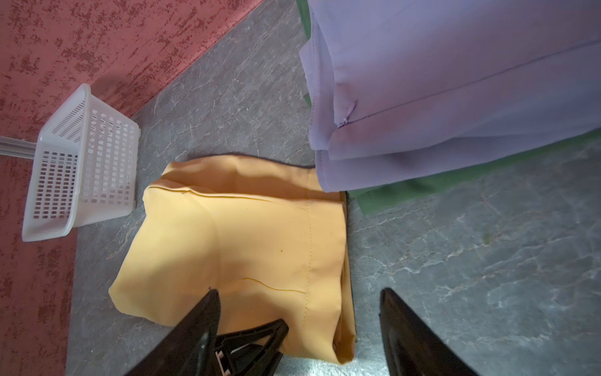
If a background remover erased everything farther away than the nearer of the yellow skirt at (x=243, y=234) and the lavender skirt at (x=455, y=81), would the yellow skirt at (x=243, y=234) survive?
Answer: No
If the image is cropped to the columns between its right edge and the yellow skirt at (x=243, y=234)'s center, is the lavender skirt at (x=455, y=81)'s center inside the crop?
Answer: Yes
Sweeping a ruler's edge bottom-to-top across the picture, which object does it meet first, the lavender skirt at (x=455, y=81) or the yellow skirt at (x=243, y=234)?
Answer: The yellow skirt
Suppose a fan blew on the lavender skirt at (x=455, y=81) from the side that faces away from the centre of the picture. Which way would it get pushed, right or left?
Answer: Left
Suppose the yellow skirt at (x=243, y=234) was the goal and the gripper had been traveling to the right as the camera sees it. Has it overshot or stopped short?
Answer: Overshot
With a gradient filter shading the upper part of the frame, which of the lavender skirt at (x=455, y=81) or the yellow skirt at (x=243, y=234) receives heavier shading?
Answer: The lavender skirt
